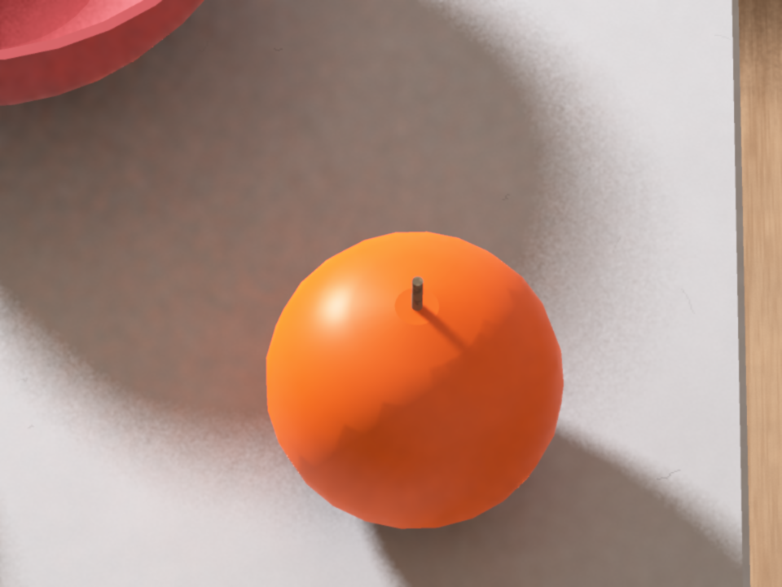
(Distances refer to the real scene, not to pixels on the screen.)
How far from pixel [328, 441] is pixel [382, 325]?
I'd say 0.028 m.
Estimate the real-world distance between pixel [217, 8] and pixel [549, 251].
~0.114 m
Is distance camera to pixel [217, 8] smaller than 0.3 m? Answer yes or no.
No
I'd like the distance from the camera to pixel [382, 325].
Depth: 0.656 m.
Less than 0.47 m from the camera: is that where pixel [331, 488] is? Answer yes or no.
No
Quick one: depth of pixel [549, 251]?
It's about 0.742 m away.
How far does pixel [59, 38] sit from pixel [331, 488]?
They're about 0.128 m apart.
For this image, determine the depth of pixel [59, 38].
Roughly 0.706 m.
